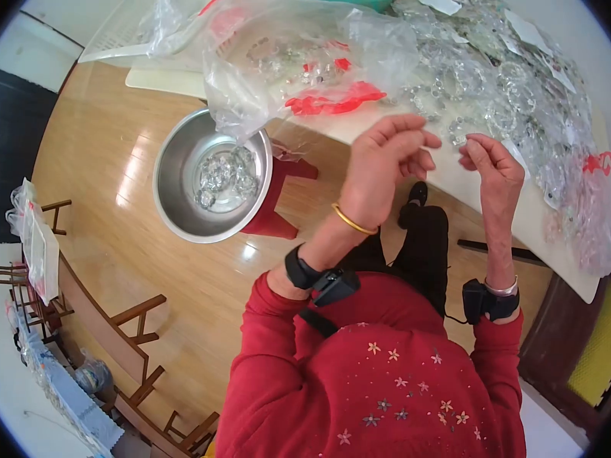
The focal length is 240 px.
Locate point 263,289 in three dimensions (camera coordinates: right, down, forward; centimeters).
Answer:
(-5.6, 8.1, 30.4)

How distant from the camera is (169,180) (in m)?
0.60

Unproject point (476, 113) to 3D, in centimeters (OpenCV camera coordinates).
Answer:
(27.5, -18.6, 26.6)

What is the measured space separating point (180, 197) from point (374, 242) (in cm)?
56.5

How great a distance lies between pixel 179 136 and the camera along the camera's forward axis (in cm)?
58.0

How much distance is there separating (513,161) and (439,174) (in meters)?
0.12

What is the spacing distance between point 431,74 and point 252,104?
11.04 inches

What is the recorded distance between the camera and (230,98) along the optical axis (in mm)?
245

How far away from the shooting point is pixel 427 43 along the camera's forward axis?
0.800ft

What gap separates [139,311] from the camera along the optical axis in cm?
98.5

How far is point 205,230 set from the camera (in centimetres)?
66.0

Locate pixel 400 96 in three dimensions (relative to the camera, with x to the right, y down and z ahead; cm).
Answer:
(13.8, -19.3, 28.1)

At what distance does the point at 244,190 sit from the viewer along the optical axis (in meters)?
0.63

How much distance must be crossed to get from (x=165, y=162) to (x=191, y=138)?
10.5cm

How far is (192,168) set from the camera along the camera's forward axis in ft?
2.11

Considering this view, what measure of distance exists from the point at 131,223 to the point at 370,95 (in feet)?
5.68

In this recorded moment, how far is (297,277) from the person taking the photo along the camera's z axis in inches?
10.64

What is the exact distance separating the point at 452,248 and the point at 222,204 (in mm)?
1104
